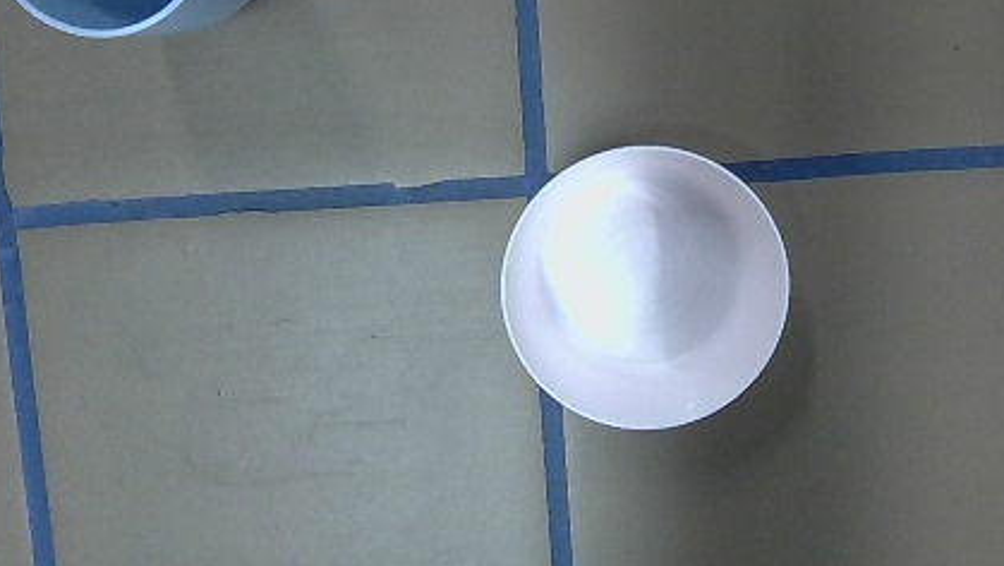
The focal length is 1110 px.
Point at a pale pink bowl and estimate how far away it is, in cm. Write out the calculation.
Pixel: (645, 286)
Opposite edges: (502, 288), (789, 288)
Size in pixels = 789 − 502 = 287 px
True size ≈ 11.9 cm
Depth = focal length × true size / size in pixels = 1110 × 11.9 / 287 = 46.0 cm
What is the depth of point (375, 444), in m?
0.508
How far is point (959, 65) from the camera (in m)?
0.490
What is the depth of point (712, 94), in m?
0.491
